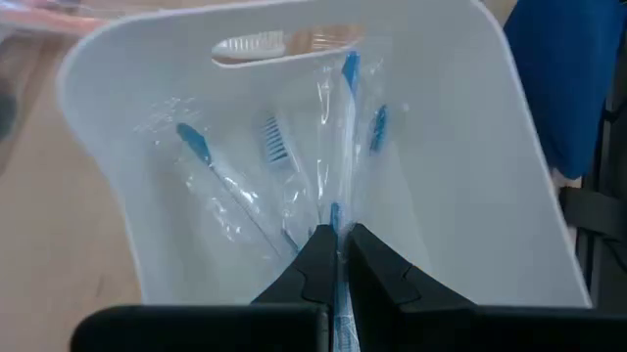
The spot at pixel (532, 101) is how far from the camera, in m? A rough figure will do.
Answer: 0.19 m
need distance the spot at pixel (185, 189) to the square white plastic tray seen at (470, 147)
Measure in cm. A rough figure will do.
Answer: 14 cm
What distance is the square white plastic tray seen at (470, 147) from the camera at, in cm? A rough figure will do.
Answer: 14 cm
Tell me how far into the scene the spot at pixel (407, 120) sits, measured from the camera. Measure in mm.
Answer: 174 mm
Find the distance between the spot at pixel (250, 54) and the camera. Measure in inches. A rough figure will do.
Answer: 7 in
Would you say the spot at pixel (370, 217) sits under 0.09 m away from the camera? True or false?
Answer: false
